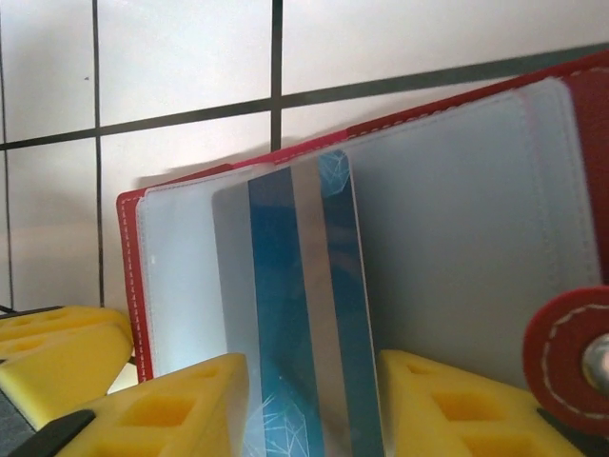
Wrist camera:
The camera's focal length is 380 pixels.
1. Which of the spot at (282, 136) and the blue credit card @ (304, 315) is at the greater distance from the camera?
spot at (282, 136)
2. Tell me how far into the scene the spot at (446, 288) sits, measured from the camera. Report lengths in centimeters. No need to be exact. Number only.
8
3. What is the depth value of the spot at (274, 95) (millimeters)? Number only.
115
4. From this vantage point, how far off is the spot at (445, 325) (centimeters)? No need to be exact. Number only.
8
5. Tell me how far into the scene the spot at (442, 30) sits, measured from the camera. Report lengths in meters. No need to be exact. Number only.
0.09
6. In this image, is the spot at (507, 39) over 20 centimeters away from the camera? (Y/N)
N
